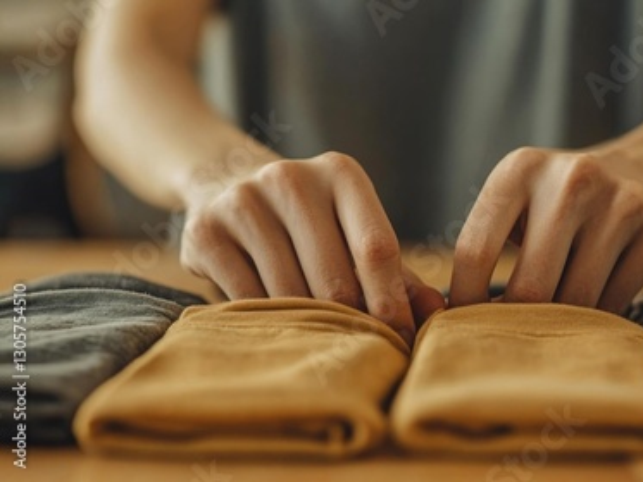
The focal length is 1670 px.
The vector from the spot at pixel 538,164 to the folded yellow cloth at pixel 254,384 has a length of twenty-four centimetres.
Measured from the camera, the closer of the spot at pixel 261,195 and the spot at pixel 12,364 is the spot at pixel 12,364.
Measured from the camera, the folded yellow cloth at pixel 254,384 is sixty-eight centimetres away.
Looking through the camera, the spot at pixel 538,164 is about eighty-six centimetres away.
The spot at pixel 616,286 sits eighty-eight centimetres from the camera.
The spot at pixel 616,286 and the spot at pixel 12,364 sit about thirty-two centimetres from each other.
